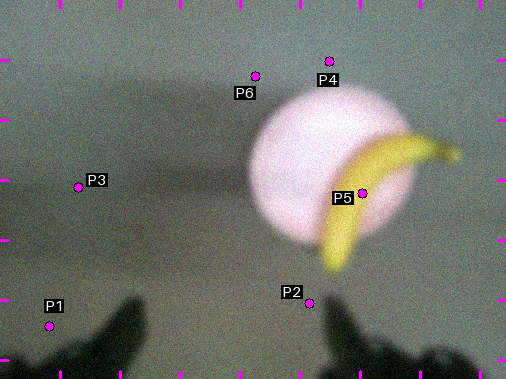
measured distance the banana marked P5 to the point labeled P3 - 14 inches
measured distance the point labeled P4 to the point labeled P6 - 3 inches
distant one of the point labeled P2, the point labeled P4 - The point labeled P2
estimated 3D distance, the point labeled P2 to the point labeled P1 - 17 inches
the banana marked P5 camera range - 14 inches
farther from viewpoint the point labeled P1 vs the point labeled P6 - The point labeled P1
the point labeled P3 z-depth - 16 inches
